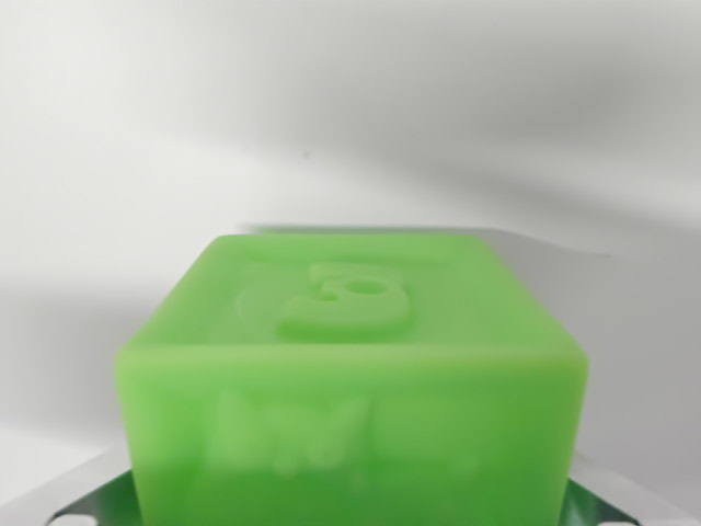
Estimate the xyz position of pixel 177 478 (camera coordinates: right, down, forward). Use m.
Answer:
(-0.026, 0.030, 0.079)

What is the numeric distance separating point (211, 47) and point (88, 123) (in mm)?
31

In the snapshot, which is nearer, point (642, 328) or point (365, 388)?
point (365, 388)

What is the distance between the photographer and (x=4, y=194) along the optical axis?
0.120 metres

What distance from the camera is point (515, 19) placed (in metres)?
0.110

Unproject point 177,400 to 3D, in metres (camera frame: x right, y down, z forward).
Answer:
(-0.024, 0.018, 0.073)

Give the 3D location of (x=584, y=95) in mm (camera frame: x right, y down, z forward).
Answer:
(46, -34, 114)

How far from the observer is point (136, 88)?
0.373ft

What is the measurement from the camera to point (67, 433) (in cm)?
13.7

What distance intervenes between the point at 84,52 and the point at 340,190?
0.058m

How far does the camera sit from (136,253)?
0.124 metres

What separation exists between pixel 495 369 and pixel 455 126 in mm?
61

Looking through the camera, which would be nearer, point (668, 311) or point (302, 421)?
point (302, 421)

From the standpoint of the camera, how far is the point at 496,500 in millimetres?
82

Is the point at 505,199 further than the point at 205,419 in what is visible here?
Yes

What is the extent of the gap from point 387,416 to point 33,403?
0.337 ft

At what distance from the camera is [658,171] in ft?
0.388

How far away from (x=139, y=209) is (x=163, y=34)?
0.036 meters

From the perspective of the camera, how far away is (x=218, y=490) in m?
0.079

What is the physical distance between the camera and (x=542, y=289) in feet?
0.413

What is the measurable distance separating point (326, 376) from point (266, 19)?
7.5cm
